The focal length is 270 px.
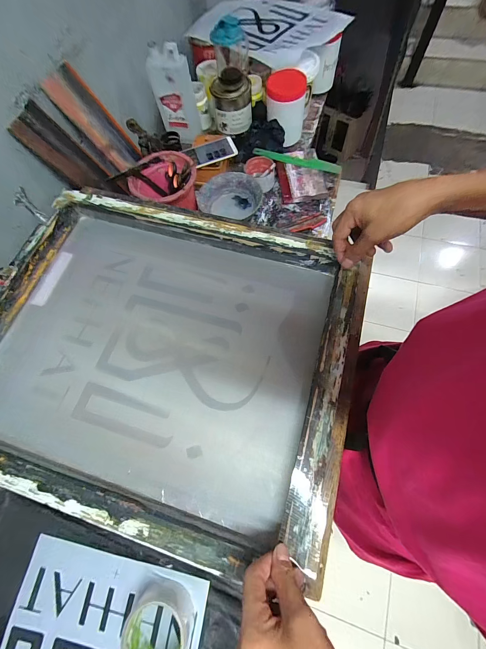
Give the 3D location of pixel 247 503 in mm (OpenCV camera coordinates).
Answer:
(6, 231, 344)

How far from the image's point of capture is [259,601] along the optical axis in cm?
23.0

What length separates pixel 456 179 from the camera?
11.74 inches

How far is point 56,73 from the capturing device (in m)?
0.547

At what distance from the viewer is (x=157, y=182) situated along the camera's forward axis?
693 millimetres

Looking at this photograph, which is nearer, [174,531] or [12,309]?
[174,531]

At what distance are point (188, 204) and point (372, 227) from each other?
1.502 ft

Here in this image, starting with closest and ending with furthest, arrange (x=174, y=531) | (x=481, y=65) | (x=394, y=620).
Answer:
(x=174, y=531)
(x=394, y=620)
(x=481, y=65)

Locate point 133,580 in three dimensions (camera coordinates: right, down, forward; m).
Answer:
(-0.174, 0.407, 0.422)

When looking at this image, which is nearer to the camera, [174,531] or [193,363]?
[174,531]

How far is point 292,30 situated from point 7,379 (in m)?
1.078

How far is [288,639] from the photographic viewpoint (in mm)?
206

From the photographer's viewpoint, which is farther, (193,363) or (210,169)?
(210,169)

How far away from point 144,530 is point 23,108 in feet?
2.467

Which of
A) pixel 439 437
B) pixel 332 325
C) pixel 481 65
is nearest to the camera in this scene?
pixel 439 437

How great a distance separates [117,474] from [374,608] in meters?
1.282

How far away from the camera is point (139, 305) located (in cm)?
45.8

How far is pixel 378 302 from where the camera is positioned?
1.434 meters

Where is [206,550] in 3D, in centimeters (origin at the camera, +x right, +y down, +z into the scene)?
(-4.1, 24.9, 29.3)

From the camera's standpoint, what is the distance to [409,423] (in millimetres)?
248

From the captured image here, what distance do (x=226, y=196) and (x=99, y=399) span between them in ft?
1.875

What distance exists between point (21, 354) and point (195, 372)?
0.925 feet

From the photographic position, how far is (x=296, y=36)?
73.1 cm
